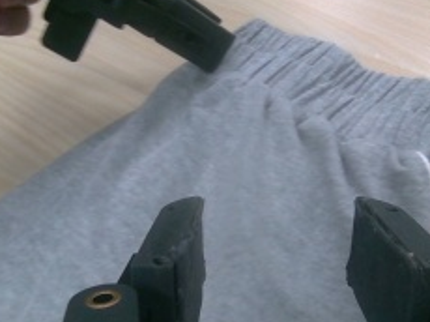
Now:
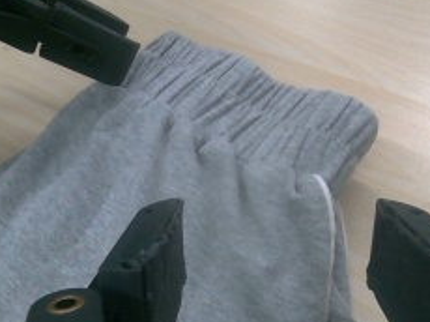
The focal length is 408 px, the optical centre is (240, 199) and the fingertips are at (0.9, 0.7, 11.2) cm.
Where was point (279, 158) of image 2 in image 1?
[377, 136]
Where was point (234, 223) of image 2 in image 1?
[342, 190]
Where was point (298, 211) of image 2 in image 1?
[404, 182]
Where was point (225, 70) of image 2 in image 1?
[318, 56]
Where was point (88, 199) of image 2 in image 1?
[191, 167]
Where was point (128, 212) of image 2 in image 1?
[232, 179]
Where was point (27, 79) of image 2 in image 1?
[104, 60]
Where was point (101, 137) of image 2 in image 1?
[200, 112]
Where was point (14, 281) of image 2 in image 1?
[128, 236]
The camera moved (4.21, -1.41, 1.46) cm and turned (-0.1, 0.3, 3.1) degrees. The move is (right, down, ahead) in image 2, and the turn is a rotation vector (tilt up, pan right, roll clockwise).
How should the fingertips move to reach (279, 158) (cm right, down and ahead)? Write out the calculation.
In image 1: (377, 136)
Lens distortion: small
Without the rotation = (377, 136) rotated by (0.1, -0.3, -3.1) degrees = (371, 128)
Shift in x = 371 − 279 = 92 px
Pixels from centre = 371 − 240 = 131 px
Depth = (focal length × move right − pixels from centre × move ahead) / shift = (408 × 4.21 − 131 × 1.46) / 92 = (1717.68 − 191.26) / 92 = 1526.42 / 92 = 16.6 cm
Right of the camera = (x − centre x) × depth / focal length = (279 − 240) × 16.6 / 408 = 1.6 cm
Down from the camera = (y − centre y) × depth / focal length = (158 − 199) × 16.6 / 408 = -1.7 cm
From the fingertips = (right, down, depth) − fingertips = (1.6, -1.7, 16.6) − (0.9, 0.7, 11.2) = (0.7, -2.4, 5.4) cm
If I closed now, would that point be between the fingertips? no
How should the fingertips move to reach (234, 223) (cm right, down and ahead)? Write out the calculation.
In image 1: (342, 190)
Lens distortion: small
Without the rotation = (342, 190) rotated by (0.1, -0.3, -3.1) degrees = (339, 184)
Shift in x = 339 − 234 = 105 px
Pixels from centre = 339 − 240 = 99 px
Depth = (focal length × move right − pixels from centre × move ahead) / shift = (408 × 4.21 − 99 × 1.46) / 105 = (1717.68 − 144.54) / 105 = 1573.14 / 105 = 15.0 cm
Right of the camera = (x − centre x) × depth / focal length = (234 − 240) × 15.0 / 408 = -0.2 cm
Down from the camera = (y − centre y) × depth / focal length = (223 − 199) × 15.0 / 408 = 0.9 cm
From the fingertips = (right, down, depth) − fingertips = (-0.2, 0.9, 15.0) − (0.9, 0.7, 11.2) = (-1.1, 0.2, 3.8) cm
If I closed now, would that point be between the fingertips? no
